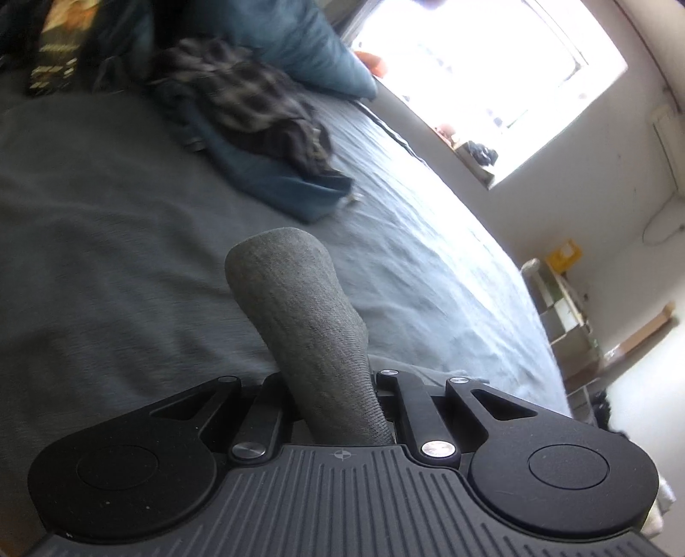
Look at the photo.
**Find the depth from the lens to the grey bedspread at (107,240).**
About 19.3 cm.

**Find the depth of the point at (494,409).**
About 7.9 cm.

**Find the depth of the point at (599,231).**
About 190.3 cm.

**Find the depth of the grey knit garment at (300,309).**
About 8.7 cm.

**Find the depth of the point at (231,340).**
About 22.8 cm.

